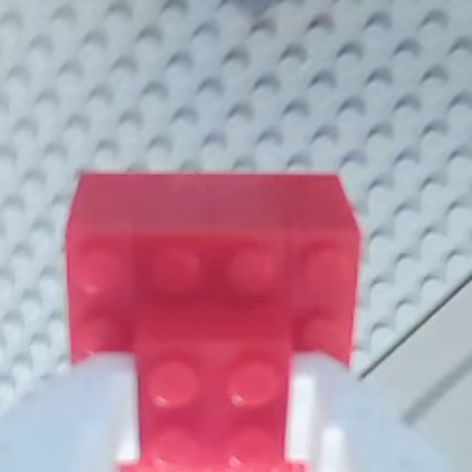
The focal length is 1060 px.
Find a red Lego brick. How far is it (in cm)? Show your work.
Pixel: (212, 279)
Edges: (70, 325), (352, 325)
Apparent span = 352 - 70 = 282 px
True span: about 3.2 cm
Distance from the camera = focal length * true span / apparent span = 1060 * 3.2 / 282 = 12.0 cm
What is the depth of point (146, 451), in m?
0.115
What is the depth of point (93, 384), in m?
0.105
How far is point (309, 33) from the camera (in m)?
0.205
